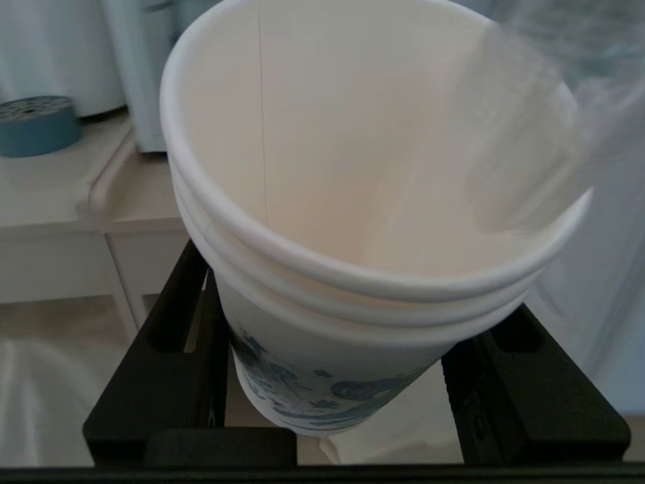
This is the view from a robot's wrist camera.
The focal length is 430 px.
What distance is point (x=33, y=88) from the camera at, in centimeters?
The estimated depth of point (x=33, y=88) from the camera is 62.0 centimeters.
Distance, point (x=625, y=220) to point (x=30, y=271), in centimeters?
As the crow flies, point (x=625, y=220) to point (x=30, y=271) is 68.8 centimeters.
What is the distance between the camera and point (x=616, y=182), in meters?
The estimated depth of point (x=616, y=182) from the camera is 0.521 meters.
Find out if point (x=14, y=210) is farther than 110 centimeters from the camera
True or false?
False.
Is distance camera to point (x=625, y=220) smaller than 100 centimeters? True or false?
True.
